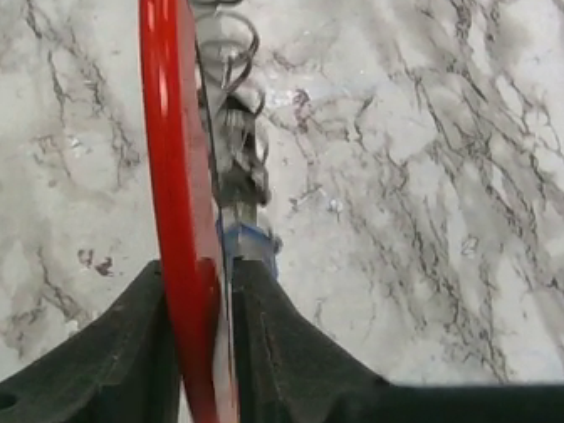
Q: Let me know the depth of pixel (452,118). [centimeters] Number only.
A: 35.1
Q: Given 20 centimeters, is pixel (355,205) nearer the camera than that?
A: No
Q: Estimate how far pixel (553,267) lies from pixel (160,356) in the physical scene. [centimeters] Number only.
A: 27.4
